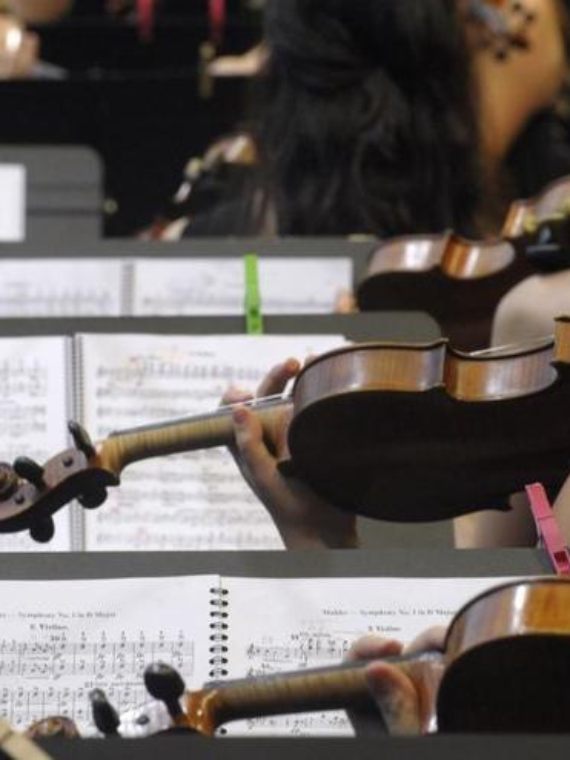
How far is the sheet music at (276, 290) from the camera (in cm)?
590.6
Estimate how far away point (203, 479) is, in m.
4.793
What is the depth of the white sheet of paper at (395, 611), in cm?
347.9
